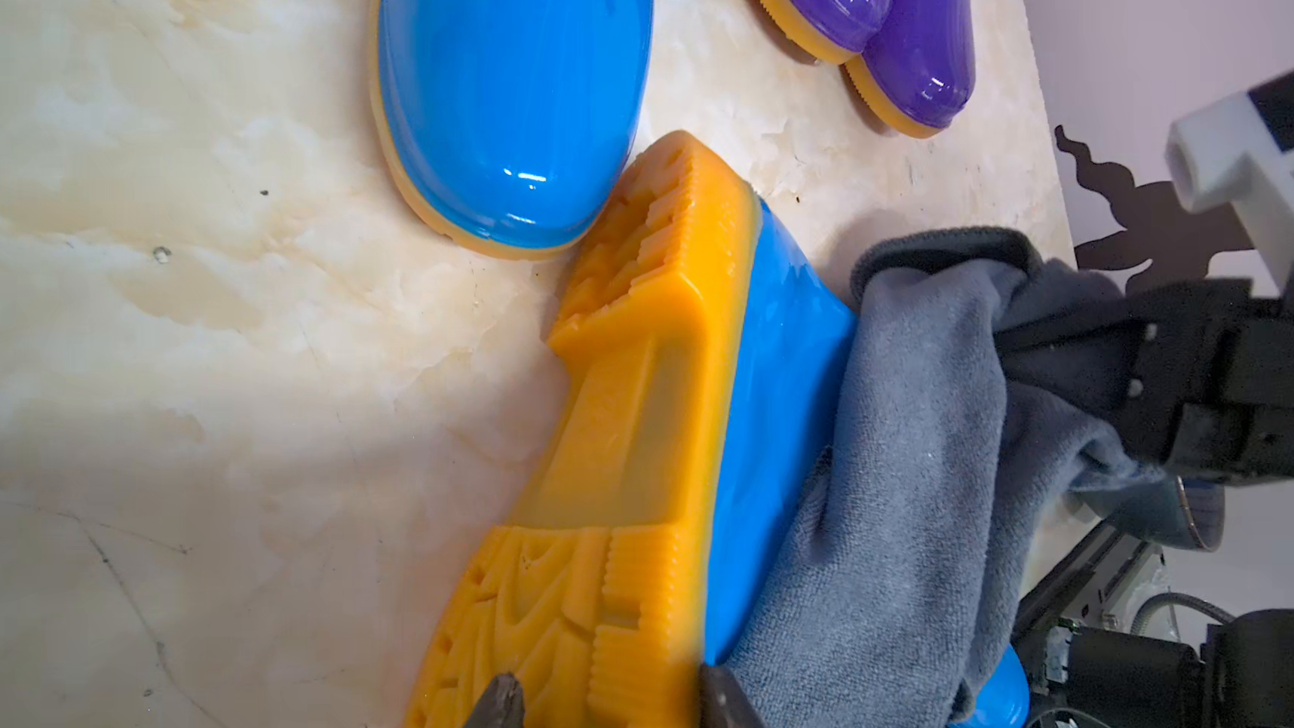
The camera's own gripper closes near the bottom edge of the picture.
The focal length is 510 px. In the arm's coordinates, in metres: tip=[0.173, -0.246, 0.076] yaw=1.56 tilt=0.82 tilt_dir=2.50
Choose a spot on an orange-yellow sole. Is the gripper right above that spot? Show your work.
Orange-yellow sole: at (578, 602)
Where the gripper would land: (602, 706)
Gap right in the image ~ -0.001 m
Gap up in the image ~ 0.017 m
Image right, in the arm's axes = (cos(yaw), sin(yaw)) = (cos(1.56), sin(1.56)) = (0.011, 1.000)
Image up, in the arm's axes = (-sin(yaw), cos(yaw)) = (-1.000, 0.011)
Move = gap right * image right + gap up * image up = -0.001 * (0.011, 1.000) + 0.017 * (-1.000, 0.011) = (-0.017, -0.001) m
New position = tip + move = (0.173, -0.246) + (-0.017, -0.001) = (0.156, -0.247) m
Length of the move = sqrt((-0.017)**2 + (-0.001)**2) = 0.017 m
Lined up (within 0.02 m)? 0.017 < 0.02, so yes
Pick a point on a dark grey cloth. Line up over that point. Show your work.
Dark grey cloth: at (870, 646)
Where the gripper would land: (602, 706)
Gap right in the image ~ 0.112 m
Gap up in the image ~ -0.007 m (measured parallel to the ground, though from here the point appears above the landing spot)
Image right, in the arm's axes = (cos(yaw), sin(yaw)) = (cos(1.56), sin(1.56)) = (0.011, 1.000)
Image up, in the arm's axes = (-sin(yaw), cos(yaw)) = (-1.000, 0.011)
Move = gap right * image right + gap up * image up = 0.112 * (0.011, 1.000) + (-0.007) * (-1.000, 0.011) = (0.008, 0.112) m
New position = tip + move = (0.173, -0.246) + (0.008, 0.112) = (0.181, -0.134) m
Length of the move = sqrt(0.008**2 + 0.112**2) = 0.112 m
Lined up to begin with (within 0.02 m)? 0.112 >= 0.02, so no
